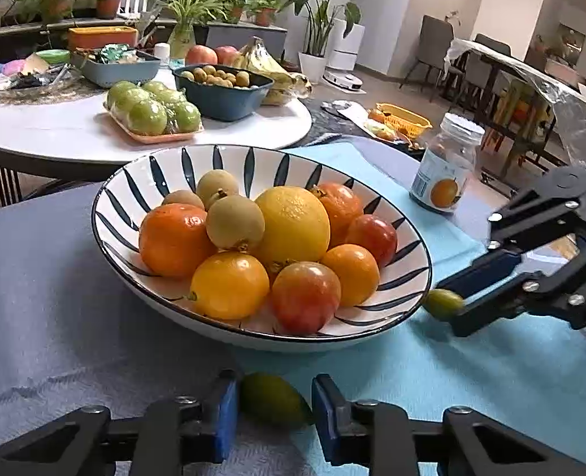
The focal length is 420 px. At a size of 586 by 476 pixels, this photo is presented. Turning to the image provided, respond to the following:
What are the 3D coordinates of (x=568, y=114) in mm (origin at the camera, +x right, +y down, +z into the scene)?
(1386, -659, 1752)

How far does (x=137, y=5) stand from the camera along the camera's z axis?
7.088 ft

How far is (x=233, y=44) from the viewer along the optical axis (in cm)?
265.3

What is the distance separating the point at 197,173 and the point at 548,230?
0.763 ft

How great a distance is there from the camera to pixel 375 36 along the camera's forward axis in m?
4.253

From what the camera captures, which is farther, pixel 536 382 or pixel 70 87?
pixel 70 87

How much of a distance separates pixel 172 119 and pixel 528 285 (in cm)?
56.9

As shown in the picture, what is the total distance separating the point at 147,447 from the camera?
0.247ft

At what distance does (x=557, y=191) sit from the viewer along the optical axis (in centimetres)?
24.5

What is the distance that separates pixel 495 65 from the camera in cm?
242.7

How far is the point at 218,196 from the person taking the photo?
0.247m

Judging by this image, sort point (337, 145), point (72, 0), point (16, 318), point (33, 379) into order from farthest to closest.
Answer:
point (72, 0)
point (337, 145)
point (16, 318)
point (33, 379)

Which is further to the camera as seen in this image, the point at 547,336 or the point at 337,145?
the point at 337,145

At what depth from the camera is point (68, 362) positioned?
0.513ft

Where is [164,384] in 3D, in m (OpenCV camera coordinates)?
(-0.053, 0.060, 0.161)

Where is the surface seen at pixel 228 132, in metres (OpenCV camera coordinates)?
(-0.112, -0.190, 0.735)

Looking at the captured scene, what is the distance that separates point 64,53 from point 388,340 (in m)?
1.050

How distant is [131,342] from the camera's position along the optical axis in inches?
6.89

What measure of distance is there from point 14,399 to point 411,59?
5.107 m

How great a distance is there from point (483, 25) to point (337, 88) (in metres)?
3.198

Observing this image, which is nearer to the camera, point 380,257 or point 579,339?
point 380,257

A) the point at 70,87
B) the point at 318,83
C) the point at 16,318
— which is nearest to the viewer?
the point at 16,318

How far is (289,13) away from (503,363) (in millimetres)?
3347
